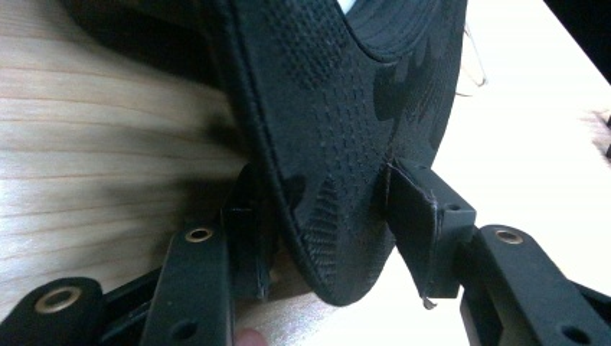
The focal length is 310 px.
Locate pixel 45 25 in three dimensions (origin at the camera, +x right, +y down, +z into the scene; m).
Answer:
(-0.088, -0.050, 0.105)

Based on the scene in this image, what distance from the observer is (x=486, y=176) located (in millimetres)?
187

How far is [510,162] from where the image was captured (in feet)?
0.690

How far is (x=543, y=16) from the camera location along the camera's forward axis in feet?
1.553

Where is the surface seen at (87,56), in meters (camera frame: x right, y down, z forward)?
(-0.075, -0.040, 0.106)

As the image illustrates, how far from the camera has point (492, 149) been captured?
0.206 metres

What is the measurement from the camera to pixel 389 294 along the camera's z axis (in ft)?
0.388

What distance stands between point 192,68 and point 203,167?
45mm

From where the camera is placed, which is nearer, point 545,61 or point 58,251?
point 58,251

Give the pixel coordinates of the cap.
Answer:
(346, 144)

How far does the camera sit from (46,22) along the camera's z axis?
0.346 feet

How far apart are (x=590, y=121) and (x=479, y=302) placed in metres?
0.388

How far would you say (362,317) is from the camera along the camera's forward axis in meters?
0.109

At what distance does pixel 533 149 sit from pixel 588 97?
0.232 m

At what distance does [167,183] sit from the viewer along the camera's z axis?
0.099m

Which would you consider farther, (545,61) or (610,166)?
(545,61)

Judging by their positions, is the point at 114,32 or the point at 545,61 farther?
the point at 545,61

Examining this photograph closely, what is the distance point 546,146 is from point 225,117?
26.0 centimetres
